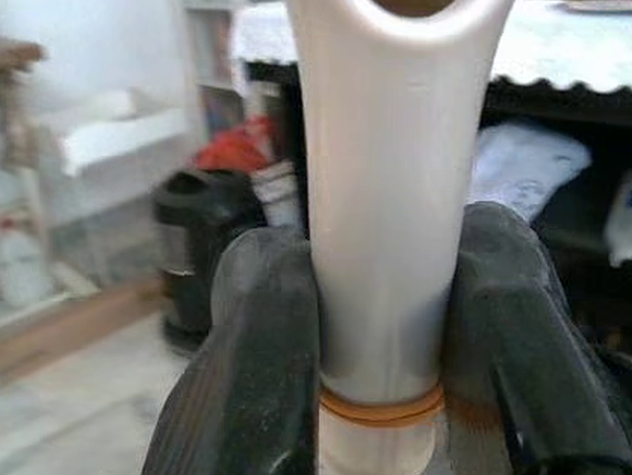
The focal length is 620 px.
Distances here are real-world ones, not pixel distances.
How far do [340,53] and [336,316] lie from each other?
3.6 centimetres

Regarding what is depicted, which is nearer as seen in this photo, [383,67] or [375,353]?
[383,67]

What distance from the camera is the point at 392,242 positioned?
2.98 inches

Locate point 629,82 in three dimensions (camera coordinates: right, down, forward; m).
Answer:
(0.413, -0.204, 0.795)

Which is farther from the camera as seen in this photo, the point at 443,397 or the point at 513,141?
the point at 513,141

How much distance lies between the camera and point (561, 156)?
0.94 meters

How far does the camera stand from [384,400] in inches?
3.58

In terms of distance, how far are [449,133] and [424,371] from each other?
0.04 meters

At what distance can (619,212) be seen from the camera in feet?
2.78

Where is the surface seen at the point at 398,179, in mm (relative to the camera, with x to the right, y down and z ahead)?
(10, -7, 72)

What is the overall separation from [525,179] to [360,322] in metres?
0.90

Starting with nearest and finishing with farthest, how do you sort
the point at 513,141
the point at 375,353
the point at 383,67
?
the point at 383,67
the point at 375,353
the point at 513,141

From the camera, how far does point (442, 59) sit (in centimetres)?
6.4

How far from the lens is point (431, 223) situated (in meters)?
0.08

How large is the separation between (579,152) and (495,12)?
97.7 centimetres

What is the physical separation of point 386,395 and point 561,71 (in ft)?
2.86

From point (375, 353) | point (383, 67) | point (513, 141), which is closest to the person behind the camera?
point (383, 67)

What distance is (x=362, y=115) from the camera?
0.219ft

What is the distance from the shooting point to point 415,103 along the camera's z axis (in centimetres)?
6.6

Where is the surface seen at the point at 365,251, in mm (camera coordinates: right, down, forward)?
(6, 2, 77)

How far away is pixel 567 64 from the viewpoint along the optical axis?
0.84 meters

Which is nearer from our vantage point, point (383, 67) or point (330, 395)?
point (383, 67)

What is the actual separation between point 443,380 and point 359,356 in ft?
0.05
